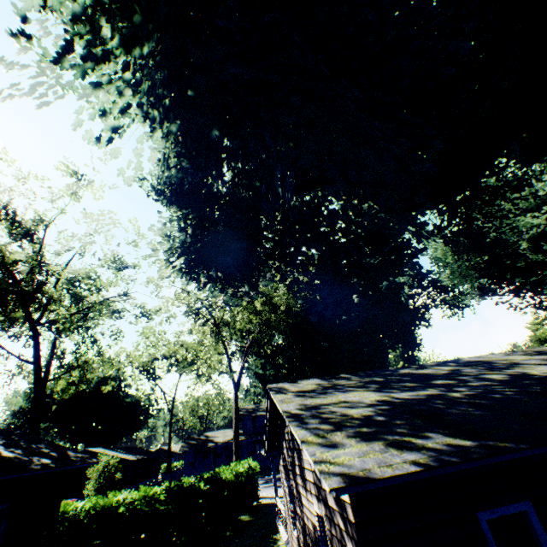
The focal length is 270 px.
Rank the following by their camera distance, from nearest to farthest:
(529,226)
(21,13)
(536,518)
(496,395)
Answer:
(536,518), (496,395), (21,13), (529,226)

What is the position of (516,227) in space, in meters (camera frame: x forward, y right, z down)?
(24.72, 21.98, -4.13)

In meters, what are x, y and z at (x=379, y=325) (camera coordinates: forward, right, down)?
(41.25, 15.92, 7.80)

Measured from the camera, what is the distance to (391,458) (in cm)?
398

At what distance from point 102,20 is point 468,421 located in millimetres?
9580

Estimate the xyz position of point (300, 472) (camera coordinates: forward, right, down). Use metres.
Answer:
(8.20, 0.81, 5.95)

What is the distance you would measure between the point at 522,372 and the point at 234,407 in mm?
24934

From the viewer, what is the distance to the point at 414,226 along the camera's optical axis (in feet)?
21.9

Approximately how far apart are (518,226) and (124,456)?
5435cm

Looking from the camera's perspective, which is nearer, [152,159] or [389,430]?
[389,430]

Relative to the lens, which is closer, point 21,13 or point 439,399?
point 439,399

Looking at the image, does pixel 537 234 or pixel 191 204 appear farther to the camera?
pixel 537 234

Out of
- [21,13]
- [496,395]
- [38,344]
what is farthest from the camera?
[38,344]

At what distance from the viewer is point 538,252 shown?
2272 centimetres

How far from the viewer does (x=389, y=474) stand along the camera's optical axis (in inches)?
141

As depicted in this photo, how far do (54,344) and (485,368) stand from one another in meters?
28.2

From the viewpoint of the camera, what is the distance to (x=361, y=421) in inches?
217

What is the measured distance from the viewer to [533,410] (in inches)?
202

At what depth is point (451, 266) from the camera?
99.7 feet

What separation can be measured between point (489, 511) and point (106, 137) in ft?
37.6

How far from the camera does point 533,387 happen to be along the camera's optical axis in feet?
21.3

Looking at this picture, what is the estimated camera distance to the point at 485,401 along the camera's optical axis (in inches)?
233

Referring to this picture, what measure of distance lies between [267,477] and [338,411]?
117ft
